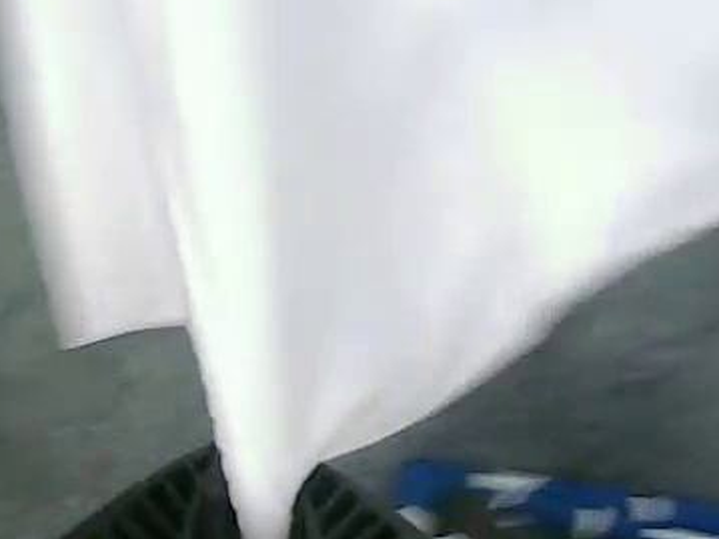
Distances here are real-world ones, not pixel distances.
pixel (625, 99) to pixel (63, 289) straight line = 13.7 cm
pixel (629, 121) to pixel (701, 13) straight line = 2.6 cm
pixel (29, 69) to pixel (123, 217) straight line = 3.8 cm
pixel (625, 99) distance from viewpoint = 20.2 cm
